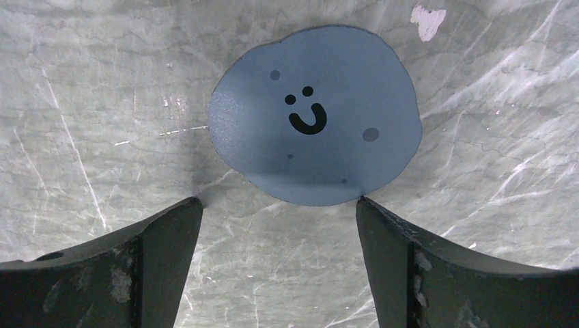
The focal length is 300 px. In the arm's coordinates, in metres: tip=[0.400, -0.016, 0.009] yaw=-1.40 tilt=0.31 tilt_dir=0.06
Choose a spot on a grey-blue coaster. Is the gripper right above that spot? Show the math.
Grey-blue coaster: at (314, 119)
Going straight down, the gripper lands at: (276, 198)
Error right in the picture ~ 0.016 m
Error up in the picture ~ 0.047 m
Picture right, in the arm's axes = (cos(yaw), sin(yaw)) = (cos(-1.40), sin(-1.40)) = (0.170, -0.985)
Picture up, in the arm's axes = (-sin(yaw), cos(yaw)) = (0.985, 0.170)
Move = error right * picture right + error up * picture up = 0.016 * (0.170, -0.985) + 0.047 * (0.985, 0.170) = (0.049, -0.008) m
New position = tip + move = (0.400, -0.016) + (0.049, -0.008) = (0.449, -0.024) m
Distance to move = sqrt(0.049**2 + (-0.008)**2) = 0.050 m
Lined up (within 0.02 m)? 0.050 >= 0.02, so no
